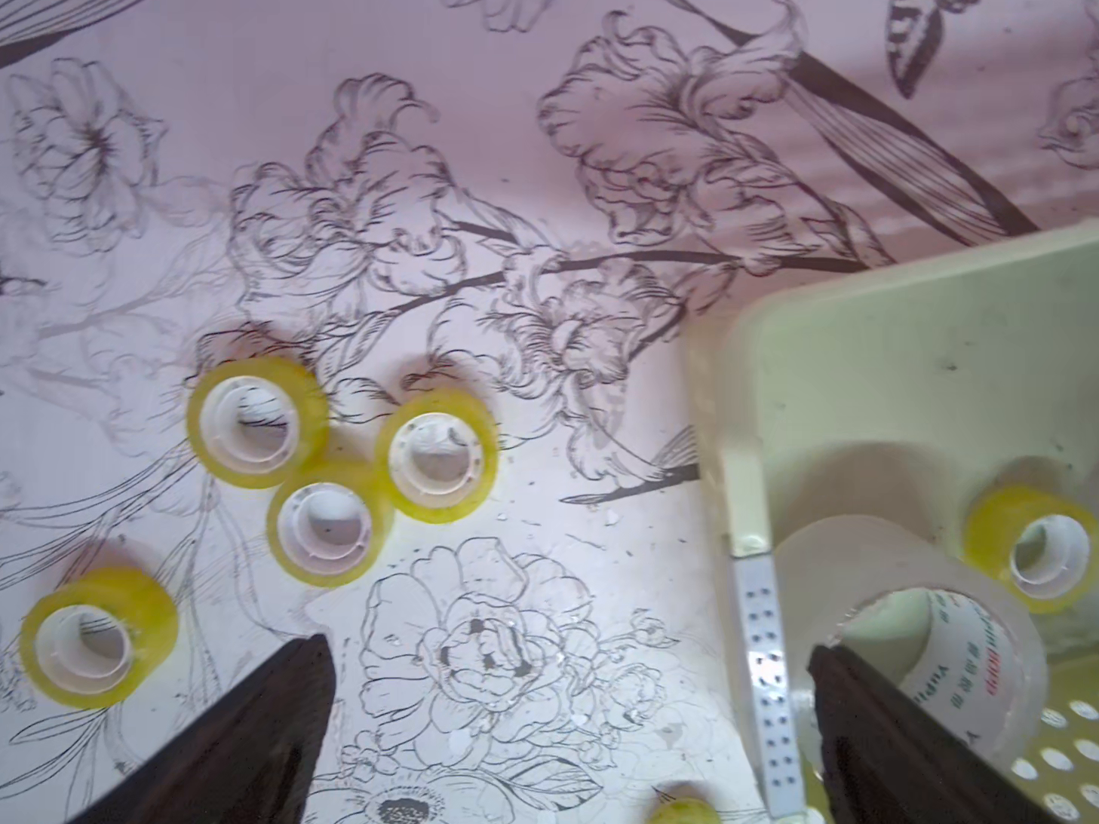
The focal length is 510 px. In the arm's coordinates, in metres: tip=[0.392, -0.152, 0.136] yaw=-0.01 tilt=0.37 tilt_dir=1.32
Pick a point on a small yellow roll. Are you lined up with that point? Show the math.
Small yellow roll: at (1034, 538)
Where the gripper would land: (544, 478)
Gap right in the picture: about 0.219 m
Gap up in the picture: about -0.030 m
Picture right, in the arm's axes = (cos(yaw), sin(yaw)) = (cos(-0.01), sin(-0.01)) = (1.000, -0.010)
Picture up, in the arm's axes = (-sin(yaw), cos(yaw)) = (0.010, 1.000)
Move = gap right * picture right + gap up * picture up = 0.219 * (1.000, -0.010) + (-0.030) * (0.010, 1.000) = (0.219, -0.032) m
New position = tip + move = (0.392, -0.152) + (0.219, -0.032) = (0.611, -0.184) m
Distance to move = sqrt(0.219^2 + (-0.032)^2) = 0.221 m
Lined up (within 0.02 m)? 0.221 >= 0.02, so no
